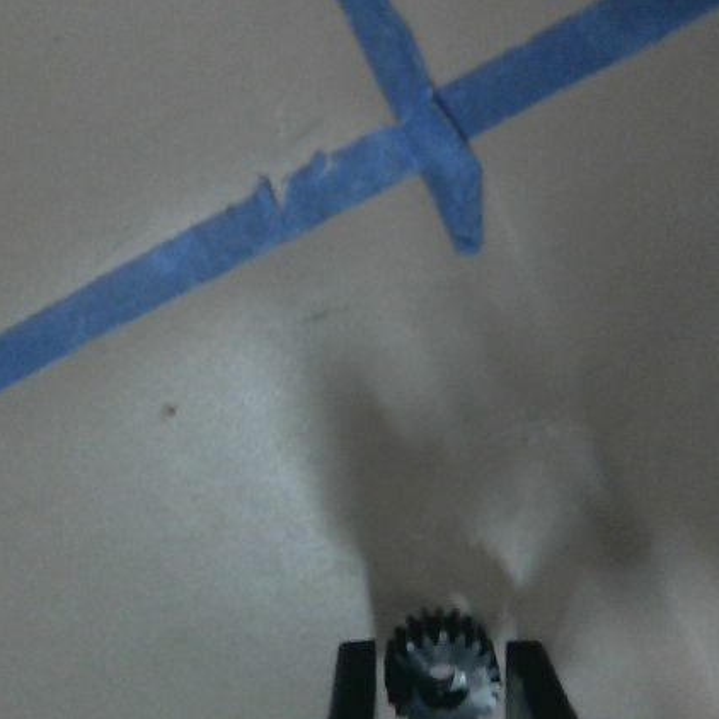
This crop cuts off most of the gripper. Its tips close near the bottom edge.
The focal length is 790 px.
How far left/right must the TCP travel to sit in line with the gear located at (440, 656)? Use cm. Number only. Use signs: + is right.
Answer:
-0.1
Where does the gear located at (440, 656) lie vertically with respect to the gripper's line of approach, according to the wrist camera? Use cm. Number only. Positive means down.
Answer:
-1.2
